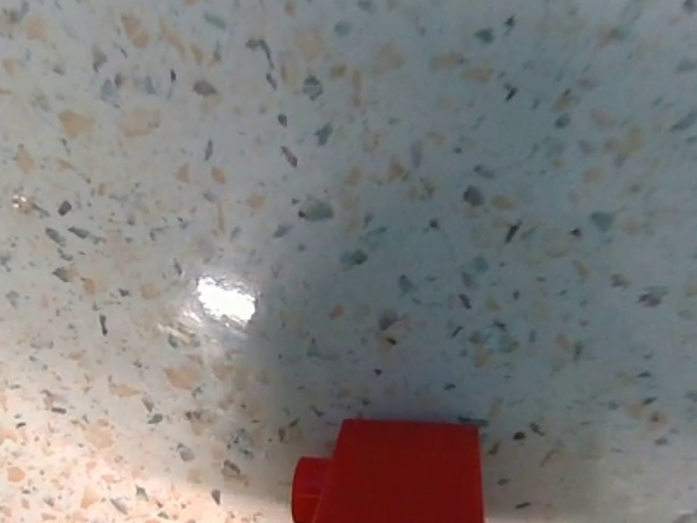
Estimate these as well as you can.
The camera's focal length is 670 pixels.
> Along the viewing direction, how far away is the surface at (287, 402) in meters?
0.098
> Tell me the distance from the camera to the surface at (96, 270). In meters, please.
0.096
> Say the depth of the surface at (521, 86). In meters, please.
0.082
